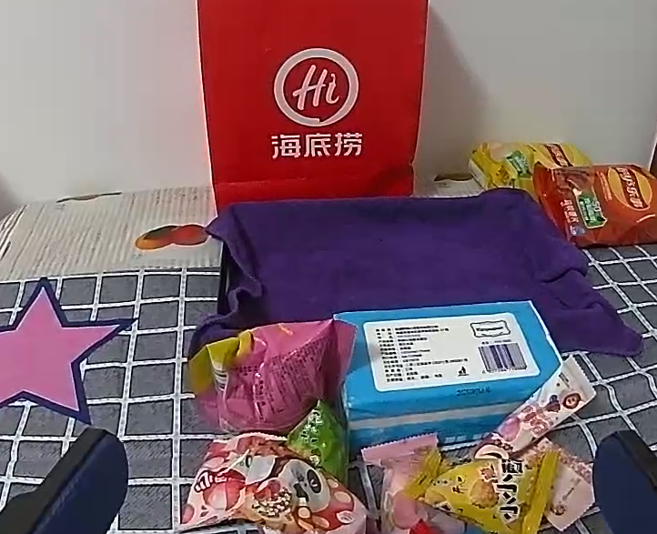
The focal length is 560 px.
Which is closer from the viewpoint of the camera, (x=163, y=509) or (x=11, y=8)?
(x=163, y=509)

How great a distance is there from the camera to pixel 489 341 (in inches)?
14.93

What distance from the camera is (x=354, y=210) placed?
0.590 m

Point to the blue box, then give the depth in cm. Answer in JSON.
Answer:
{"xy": [446, 371], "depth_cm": 36.0}

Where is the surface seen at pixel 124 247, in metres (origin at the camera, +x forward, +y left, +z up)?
(0.584, 0.224, 0.021)

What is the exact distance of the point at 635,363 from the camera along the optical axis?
0.436m

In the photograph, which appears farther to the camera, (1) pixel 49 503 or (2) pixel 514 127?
(2) pixel 514 127

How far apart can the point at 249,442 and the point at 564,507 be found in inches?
8.25

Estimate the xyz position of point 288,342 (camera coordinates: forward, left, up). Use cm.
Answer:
(33.5, 2.5, -4.6)

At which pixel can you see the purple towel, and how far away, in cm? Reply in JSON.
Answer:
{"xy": [399, 261], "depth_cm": 55.7}

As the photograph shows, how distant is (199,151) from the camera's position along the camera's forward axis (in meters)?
0.683

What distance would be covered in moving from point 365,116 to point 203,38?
7.29 inches

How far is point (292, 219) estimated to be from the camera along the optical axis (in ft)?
1.908

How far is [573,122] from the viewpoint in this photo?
0.748 metres

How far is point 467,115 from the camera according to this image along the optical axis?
0.717 metres

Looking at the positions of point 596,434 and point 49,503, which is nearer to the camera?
point 49,503

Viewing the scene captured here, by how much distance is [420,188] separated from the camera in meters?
0.697

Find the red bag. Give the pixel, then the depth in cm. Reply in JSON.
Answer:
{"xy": [314, 80], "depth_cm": 53.6}

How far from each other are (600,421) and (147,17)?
2.021 feet

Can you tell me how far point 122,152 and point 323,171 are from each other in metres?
0.267
